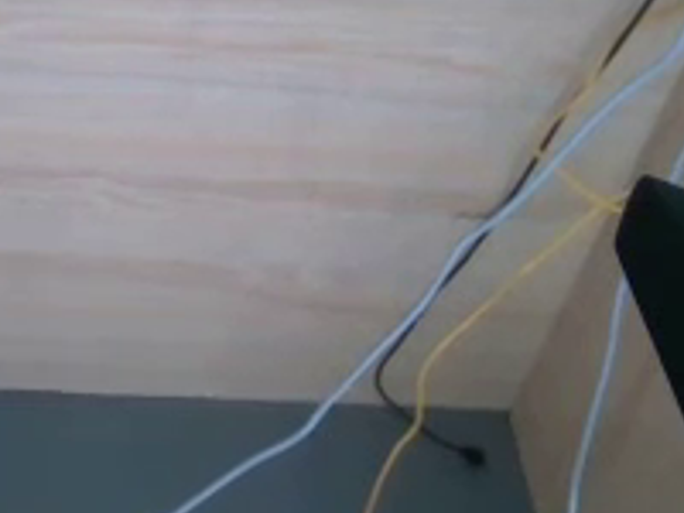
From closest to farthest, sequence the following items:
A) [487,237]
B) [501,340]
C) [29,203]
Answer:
[29,203] → [487,237] → [501,340]

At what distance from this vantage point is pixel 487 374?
128.5 cm

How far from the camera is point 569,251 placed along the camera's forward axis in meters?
1.168

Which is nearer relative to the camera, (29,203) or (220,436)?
(29,203)

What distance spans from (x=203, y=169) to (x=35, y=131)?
6.06 inches

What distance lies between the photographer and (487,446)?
1.289 metres

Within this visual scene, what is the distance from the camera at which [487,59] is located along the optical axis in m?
1.004

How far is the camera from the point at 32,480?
1.146 metres

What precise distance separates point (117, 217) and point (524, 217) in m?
0.374

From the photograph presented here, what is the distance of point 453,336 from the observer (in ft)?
4.054

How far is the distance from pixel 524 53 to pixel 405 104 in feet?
0.339

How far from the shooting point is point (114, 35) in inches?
36.38

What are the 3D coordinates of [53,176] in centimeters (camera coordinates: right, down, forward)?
(-25.7, -6.9, 101.4)

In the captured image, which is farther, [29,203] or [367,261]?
[367,261]

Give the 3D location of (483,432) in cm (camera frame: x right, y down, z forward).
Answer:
(14.5, 19.2, 130.3)

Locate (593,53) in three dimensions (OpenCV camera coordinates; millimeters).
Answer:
(199, -165, 1015)

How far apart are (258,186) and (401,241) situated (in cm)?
15.8

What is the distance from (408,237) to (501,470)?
298 mm

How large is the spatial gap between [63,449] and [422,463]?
37.6 cm

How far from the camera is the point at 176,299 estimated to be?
1.148 m

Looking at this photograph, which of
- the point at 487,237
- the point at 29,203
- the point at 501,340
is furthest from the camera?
the point at 501,340

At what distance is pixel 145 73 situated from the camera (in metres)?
0.957
